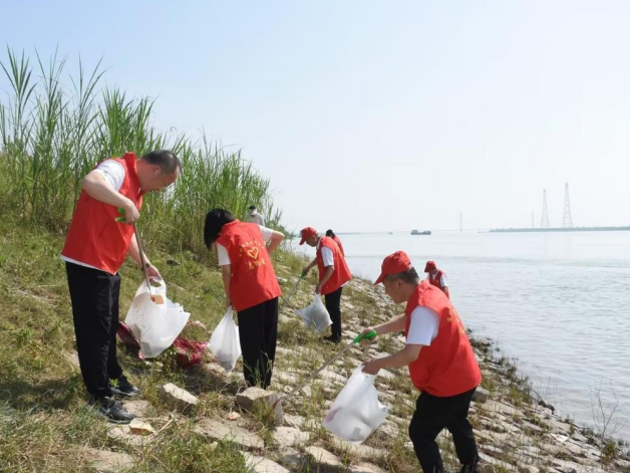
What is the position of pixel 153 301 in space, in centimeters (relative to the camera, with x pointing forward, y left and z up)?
(433, 125, -51)

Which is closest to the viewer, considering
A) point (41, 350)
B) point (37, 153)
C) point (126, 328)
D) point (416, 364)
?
point (416, 364)

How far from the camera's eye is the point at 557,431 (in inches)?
222

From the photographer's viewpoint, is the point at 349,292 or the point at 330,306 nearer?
the point at 330,306

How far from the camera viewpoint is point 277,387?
190 inches

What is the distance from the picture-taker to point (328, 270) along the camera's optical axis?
7238 mm

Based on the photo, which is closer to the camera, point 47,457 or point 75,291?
point 47,457

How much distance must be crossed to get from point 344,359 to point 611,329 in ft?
24.6

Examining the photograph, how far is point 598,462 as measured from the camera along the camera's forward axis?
16.0 feet

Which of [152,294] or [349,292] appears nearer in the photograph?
[152,294]

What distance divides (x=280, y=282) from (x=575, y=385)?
5.31 m

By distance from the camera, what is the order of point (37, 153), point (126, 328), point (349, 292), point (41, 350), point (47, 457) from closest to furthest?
point (47, 457) < point (41, 350) < point (126, 328) < point (37, 153) < point (349, 292)

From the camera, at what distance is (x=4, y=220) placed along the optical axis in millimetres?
6818

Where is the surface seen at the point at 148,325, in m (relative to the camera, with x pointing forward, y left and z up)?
(4.29, 1.28, -0.69)

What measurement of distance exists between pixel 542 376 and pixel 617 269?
69.8ft

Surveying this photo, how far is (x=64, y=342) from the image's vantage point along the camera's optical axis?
434cm

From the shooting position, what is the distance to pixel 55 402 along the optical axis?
3387 mm

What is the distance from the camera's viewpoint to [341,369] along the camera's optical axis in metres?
6.29

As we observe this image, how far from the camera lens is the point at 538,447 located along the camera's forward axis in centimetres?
484

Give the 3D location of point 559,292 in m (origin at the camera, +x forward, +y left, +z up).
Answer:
(17.97, -7.90, -1.82)

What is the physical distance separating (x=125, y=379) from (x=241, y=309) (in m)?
0.98

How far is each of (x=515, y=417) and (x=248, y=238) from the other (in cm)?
342

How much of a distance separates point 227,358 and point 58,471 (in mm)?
2115
